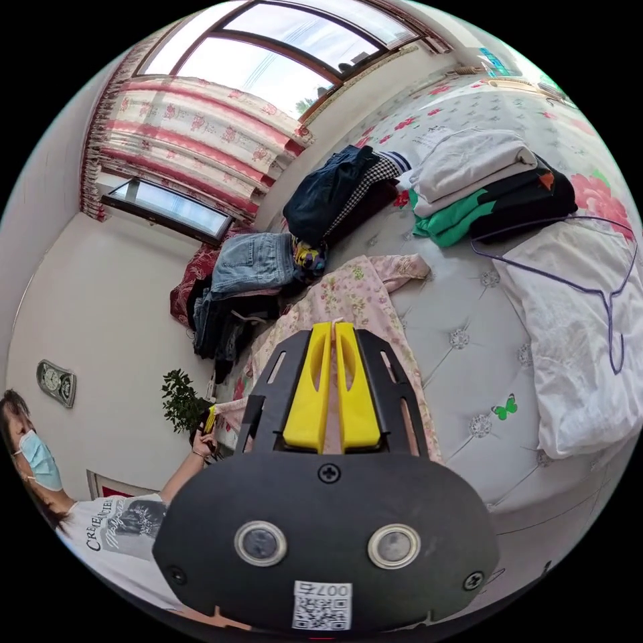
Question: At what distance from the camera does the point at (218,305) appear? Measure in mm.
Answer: 963 mm

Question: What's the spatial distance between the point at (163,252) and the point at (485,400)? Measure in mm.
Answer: 2849 mm

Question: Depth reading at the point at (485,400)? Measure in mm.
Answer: 224 mm

